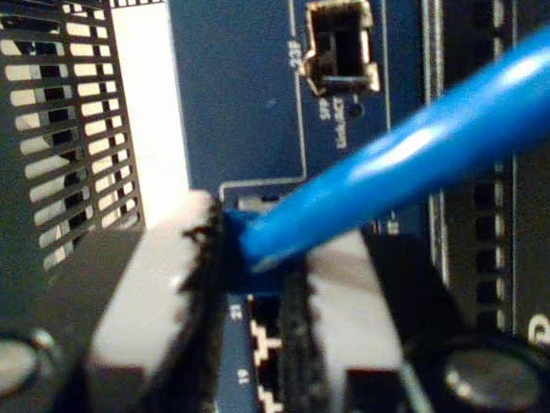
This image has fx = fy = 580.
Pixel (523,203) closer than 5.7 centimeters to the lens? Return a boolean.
False

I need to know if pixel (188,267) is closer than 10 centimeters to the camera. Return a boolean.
True

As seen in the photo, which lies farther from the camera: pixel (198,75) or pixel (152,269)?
Pixel (198,75).

